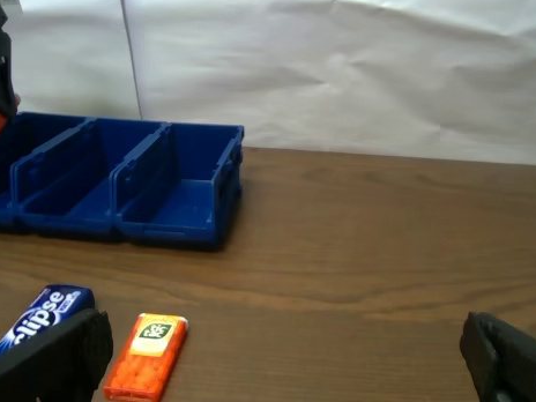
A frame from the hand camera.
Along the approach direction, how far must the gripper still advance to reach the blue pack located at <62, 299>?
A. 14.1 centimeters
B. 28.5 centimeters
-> A
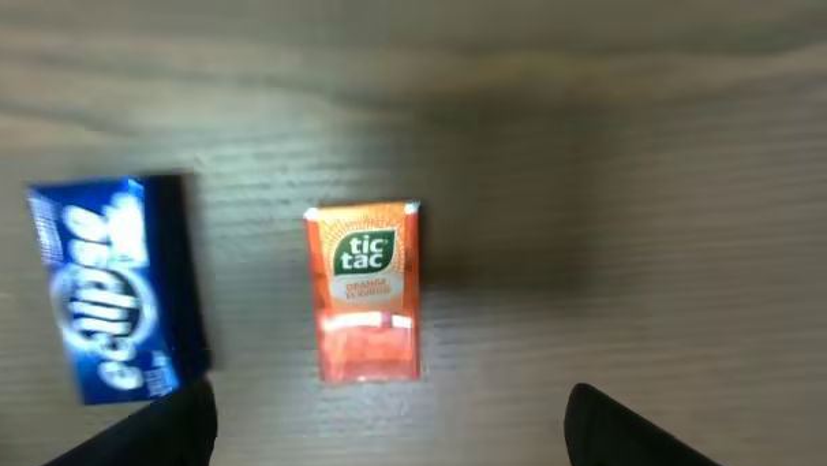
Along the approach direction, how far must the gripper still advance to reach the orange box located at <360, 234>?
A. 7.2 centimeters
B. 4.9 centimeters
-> A
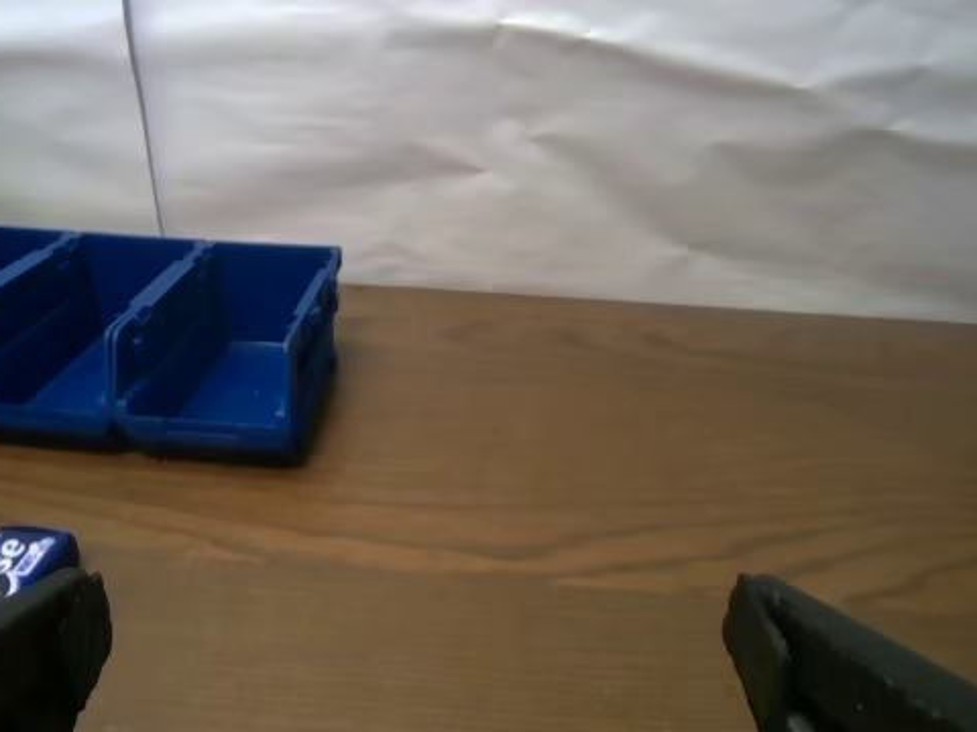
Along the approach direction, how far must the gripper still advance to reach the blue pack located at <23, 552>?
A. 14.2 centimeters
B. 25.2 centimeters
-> A
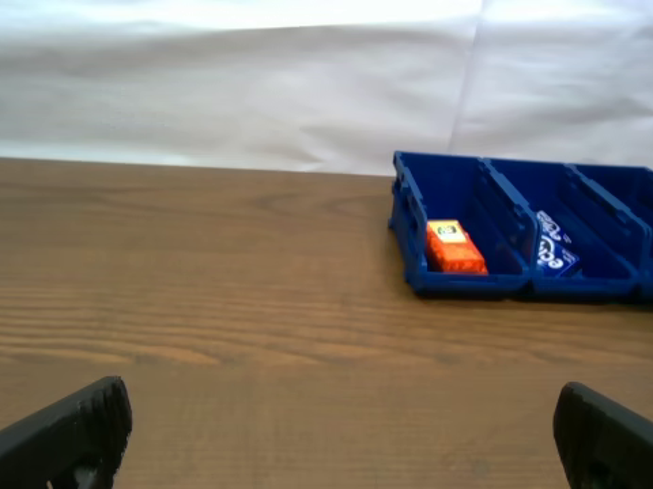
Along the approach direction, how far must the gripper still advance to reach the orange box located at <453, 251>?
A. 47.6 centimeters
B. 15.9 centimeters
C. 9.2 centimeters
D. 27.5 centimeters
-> D
